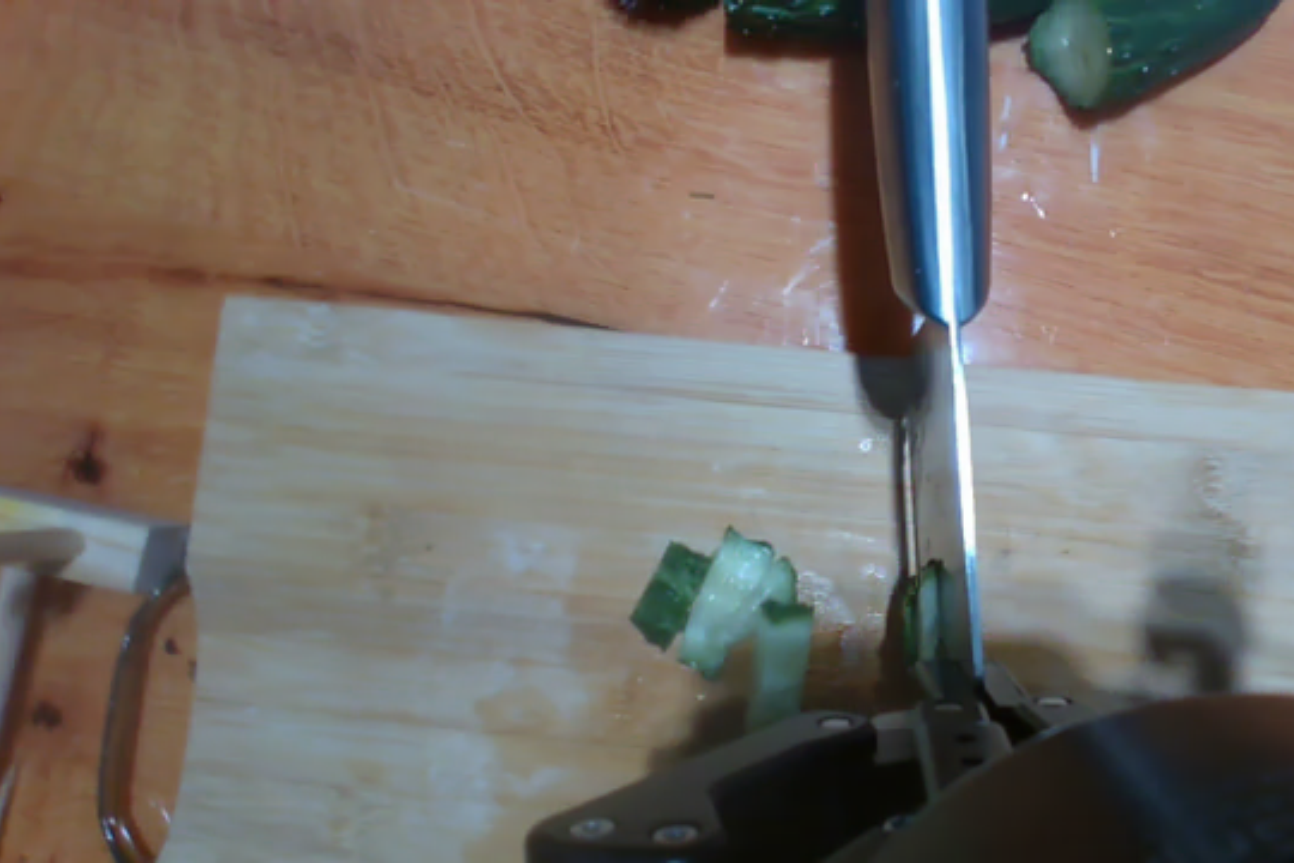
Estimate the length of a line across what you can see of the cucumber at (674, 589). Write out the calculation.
Real size ≈ 2.7 cm
Edges: (647, 641), (694, 552)
Apparent size = √((694 − 647)² + (641 − 552)²) = 101 px
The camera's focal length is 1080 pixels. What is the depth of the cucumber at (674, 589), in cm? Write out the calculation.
Depth = focal length × real size / apparent size = 1080 × 2.7 / 101 = 28.9 cm
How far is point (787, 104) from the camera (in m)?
0.319
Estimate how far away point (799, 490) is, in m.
0.293
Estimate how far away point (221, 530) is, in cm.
30.2
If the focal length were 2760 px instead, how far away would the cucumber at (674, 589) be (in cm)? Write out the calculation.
Depth = focal length × real size / apparent size = 2760 × 2.7 / 101 = 73.8 cm
